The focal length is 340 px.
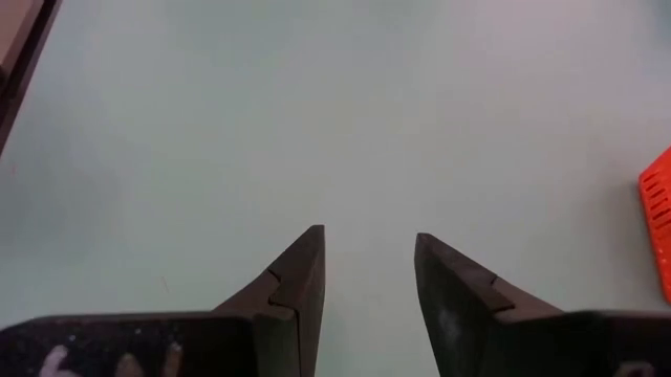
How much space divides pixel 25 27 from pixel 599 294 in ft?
1.179

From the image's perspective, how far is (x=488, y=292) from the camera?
2.66 inches

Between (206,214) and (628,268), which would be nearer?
(206,214)

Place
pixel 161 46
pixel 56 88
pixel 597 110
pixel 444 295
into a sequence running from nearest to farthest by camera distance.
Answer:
pixel 444 295, pixel 56 88, pixel 161 46, pixel 597 110

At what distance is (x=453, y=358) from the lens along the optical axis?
0.076m

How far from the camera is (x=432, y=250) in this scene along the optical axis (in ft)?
0.293

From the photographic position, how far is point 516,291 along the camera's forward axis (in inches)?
2.72

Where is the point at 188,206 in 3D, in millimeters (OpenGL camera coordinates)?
(-71, -8, -165)

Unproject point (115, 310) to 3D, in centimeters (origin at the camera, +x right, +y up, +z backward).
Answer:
(-9.0, -4.9, -13.8)

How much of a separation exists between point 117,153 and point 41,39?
0.100m

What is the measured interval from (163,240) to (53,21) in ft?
0.550

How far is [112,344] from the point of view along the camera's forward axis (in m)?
0.039

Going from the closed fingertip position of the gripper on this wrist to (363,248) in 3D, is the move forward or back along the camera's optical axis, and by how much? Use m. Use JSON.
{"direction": "forward", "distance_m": 0.060}

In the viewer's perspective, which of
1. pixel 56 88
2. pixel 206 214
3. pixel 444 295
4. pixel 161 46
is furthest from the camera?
pixel 161 46

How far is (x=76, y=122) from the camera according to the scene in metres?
0.177

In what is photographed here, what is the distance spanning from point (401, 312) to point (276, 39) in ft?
0.624

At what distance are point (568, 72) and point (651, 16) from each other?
0.170 meters

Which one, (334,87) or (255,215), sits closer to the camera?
(255,215)

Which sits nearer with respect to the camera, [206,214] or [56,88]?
[206,214]

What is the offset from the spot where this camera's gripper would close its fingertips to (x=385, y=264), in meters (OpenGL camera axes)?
(0.013, -0.017, -0.058)

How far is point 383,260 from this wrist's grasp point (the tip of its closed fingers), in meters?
0.062

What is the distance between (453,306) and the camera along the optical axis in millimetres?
75

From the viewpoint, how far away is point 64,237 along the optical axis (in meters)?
0.149

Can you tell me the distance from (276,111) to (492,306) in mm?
168

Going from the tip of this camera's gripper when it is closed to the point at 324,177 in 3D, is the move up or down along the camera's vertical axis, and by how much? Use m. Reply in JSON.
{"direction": "up", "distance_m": 0.026}

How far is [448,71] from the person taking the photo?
247 millimetres

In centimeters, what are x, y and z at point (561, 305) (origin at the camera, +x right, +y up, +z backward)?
(11.4, -5.8, -17.2)
